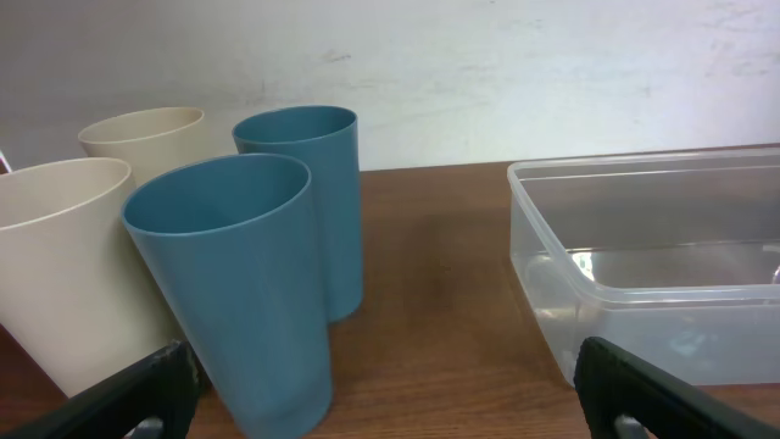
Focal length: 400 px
Input: Would a leftward sideways sweep of the gripper, in the camera's view, be the direction that could clip the cup @ (321, 144)?
Output: yes
Input: From the wrist camera's view, which side of the cup @ (321, 144) faces toward the gripper: right or left?
Output: right
